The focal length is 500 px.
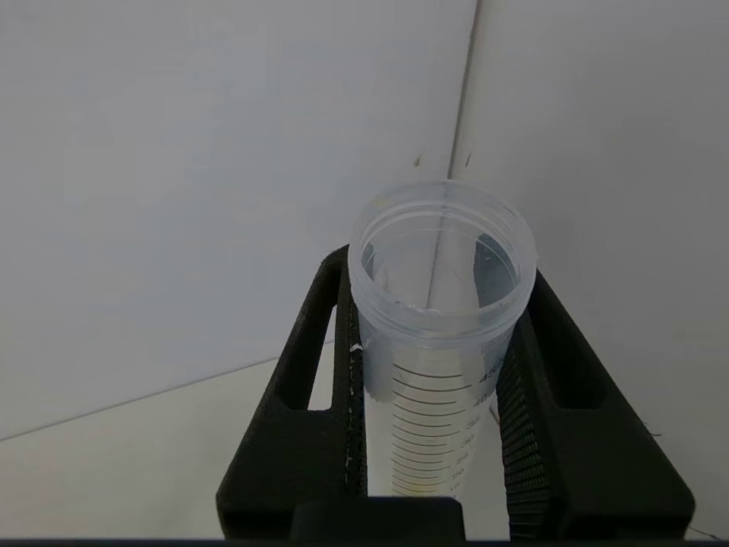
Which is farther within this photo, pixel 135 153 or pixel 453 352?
pixel 135 153

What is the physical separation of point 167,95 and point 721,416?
20.0 cm

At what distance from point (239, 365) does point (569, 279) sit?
0.632 ft

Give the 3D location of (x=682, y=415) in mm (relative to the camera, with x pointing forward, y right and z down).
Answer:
(150, 100, 45)

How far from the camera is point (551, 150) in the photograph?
6.95 inches

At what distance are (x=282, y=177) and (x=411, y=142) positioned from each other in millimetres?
59

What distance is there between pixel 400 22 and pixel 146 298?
0.161 meters

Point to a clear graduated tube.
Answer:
[443, 304]

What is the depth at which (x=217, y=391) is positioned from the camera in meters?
0.286

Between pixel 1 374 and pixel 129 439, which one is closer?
pixel 1 374

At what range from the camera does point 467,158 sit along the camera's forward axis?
0.763ft

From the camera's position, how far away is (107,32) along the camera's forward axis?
0.151m

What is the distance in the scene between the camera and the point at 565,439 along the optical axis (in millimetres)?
72

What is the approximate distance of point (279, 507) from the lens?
0.066m

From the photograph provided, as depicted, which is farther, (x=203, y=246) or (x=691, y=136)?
(x=203, y=246)

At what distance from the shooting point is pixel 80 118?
165 mm

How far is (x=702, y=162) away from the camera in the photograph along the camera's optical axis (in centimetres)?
12.3

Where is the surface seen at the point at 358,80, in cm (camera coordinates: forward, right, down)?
(19.0, -0.2, -7.4)
